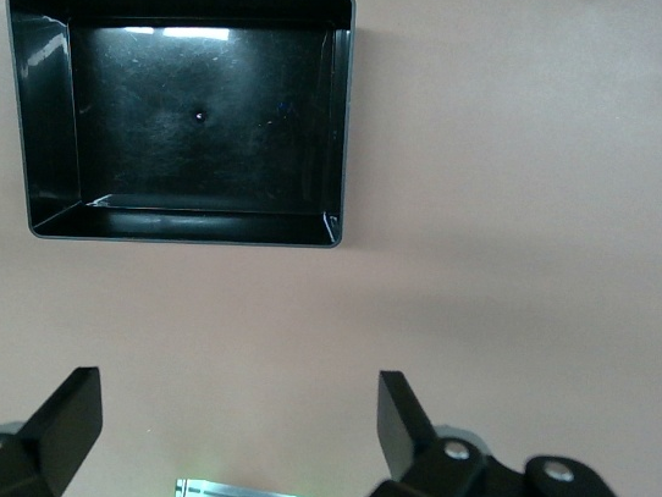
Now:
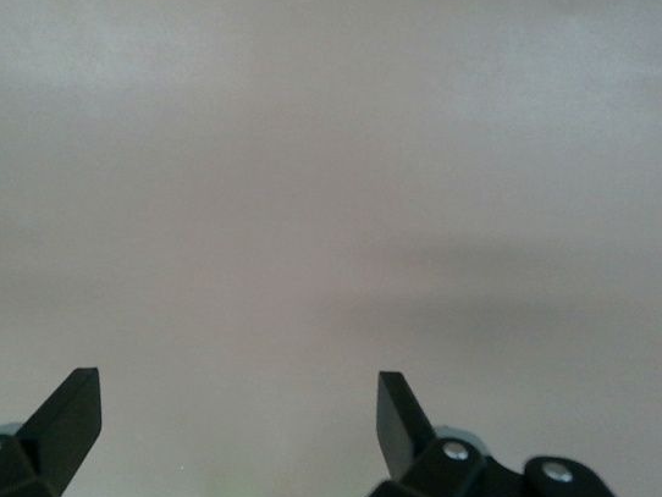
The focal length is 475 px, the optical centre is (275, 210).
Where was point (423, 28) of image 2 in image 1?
[432, 8]
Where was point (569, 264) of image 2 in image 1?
[561, 264]
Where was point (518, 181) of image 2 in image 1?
[517, 175]
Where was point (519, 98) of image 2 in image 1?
[526, 89]
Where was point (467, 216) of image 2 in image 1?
[460, 208]
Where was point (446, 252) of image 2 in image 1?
[436, 242]
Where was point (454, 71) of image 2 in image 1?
[461, 56]
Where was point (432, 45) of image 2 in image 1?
[441, 27]
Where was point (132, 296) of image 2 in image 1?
[114, 262]
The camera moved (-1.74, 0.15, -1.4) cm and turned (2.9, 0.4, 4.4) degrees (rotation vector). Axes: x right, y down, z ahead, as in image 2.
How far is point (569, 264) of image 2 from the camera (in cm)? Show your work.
In image 1: (561, 264)
Lens distortion: small
With the camera's turn undone = (561, 264) rotated by (-2.9, -0.4, -4.4) degrees = (562, 266)
Disparity in x = 562 - 569 = -7 px, too small to triangulate
Depth by eye: about 58.3 cm
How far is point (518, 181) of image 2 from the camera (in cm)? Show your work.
In image 1: (517, 175)
Lens distortion: small
With the camera's turn undone = (517, 175) rotated by (-2.9, -0.4, -4.4) degrees = (510, 181)
Disparity in x = 510 - 518 = -8 px, too small to triangulate
Depth by eye: about 56.7 cm
